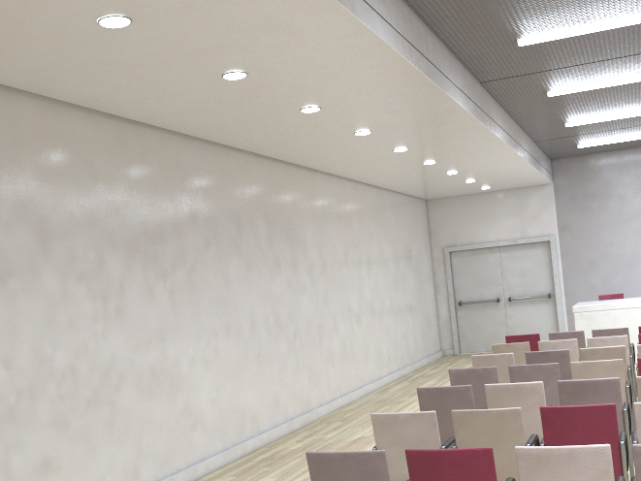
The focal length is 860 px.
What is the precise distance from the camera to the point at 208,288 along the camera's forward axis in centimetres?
922

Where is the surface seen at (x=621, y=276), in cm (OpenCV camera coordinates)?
(621, 76, 1789)

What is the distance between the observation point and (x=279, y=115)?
8.58 m

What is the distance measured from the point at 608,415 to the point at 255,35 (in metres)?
3.34

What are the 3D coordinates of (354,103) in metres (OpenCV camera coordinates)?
(0.33, -1.32, 8.36)

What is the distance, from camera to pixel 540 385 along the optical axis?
21.4 ft

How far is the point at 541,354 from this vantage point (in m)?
8.91

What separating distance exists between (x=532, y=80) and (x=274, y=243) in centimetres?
374

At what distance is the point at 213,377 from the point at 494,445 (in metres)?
4.27

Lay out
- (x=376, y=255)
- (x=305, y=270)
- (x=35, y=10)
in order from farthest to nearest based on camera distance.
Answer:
1. (x=376, y=255)
2. (x=305, y=270)
3. (x=35, y=10)

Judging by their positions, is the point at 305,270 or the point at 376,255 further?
the point at 376,255

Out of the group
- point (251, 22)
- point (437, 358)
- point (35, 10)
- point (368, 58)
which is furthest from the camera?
point (437, 358)

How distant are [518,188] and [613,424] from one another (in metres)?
13.9

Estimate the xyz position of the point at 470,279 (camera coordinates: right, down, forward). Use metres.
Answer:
(3.32, 0.87, 19.05)

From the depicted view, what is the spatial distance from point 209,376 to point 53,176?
3.01 m

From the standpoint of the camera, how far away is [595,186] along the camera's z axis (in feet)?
59.4

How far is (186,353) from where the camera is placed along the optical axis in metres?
8.61

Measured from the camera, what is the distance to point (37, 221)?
6.68 metres

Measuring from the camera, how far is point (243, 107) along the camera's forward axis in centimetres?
802

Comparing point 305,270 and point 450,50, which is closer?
point 450,50

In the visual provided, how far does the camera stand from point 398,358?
52.0 ft

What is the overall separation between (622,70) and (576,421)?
6405 millimetres
